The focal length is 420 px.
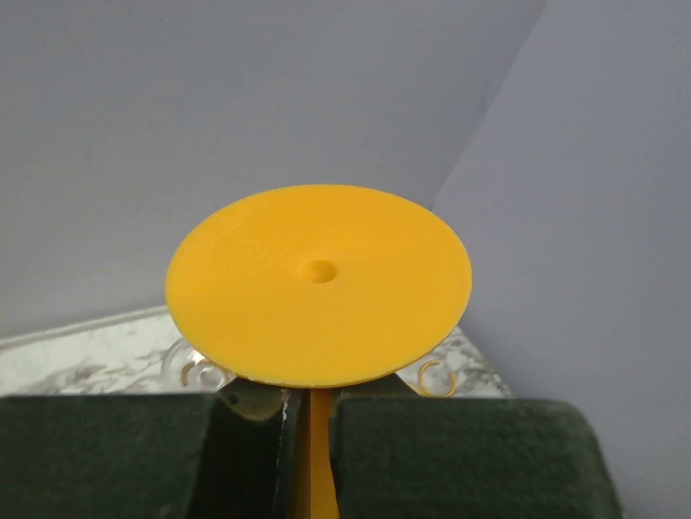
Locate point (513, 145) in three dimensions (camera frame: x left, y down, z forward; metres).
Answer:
(-0.311, -0.226, 0.798)

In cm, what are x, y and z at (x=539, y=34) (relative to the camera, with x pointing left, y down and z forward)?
(-32.3, -39.2, 71.2)

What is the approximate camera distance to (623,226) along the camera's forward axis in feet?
2.20

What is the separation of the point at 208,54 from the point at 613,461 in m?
0.91

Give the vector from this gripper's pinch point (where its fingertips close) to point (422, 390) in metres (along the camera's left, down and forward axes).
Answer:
(-0.143, 0.214, 0.631)

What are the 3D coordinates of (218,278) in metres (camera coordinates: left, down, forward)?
(0.031, 0.003, 0.100)

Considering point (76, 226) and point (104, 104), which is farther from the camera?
point (76, 226)

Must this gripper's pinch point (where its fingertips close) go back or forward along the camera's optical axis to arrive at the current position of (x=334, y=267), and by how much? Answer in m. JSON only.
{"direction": "back", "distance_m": 0.047}

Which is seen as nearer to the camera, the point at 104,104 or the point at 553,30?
the point at 104,104

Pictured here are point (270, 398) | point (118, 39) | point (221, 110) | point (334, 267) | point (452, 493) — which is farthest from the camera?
point (221, 110)

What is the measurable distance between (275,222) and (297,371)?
4.7 cm

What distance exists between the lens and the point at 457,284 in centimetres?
9.7

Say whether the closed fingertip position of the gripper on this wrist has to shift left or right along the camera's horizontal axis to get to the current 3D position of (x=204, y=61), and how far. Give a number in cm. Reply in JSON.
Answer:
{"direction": "left", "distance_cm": 15.4}

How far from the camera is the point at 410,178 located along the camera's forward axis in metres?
0.86

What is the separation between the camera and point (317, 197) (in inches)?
4.86

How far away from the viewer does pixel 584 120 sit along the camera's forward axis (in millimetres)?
684

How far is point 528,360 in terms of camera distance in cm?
86.0

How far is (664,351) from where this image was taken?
657mm

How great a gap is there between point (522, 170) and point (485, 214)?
121mm

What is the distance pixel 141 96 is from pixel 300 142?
0.23 meters

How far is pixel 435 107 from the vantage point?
738 millimetres

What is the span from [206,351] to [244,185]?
1.911ft

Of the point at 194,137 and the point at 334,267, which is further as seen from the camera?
the point at 194,137

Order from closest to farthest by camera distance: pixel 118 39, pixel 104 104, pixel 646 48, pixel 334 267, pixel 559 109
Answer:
1. pixel 334 267
2. pixel 118 39
3. pixel 104 104
4. pixel 646 48
5. pixel 559 109

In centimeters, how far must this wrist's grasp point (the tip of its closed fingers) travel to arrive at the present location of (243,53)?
43.7

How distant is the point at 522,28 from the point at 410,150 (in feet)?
0.88

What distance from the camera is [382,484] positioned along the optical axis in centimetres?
3.0
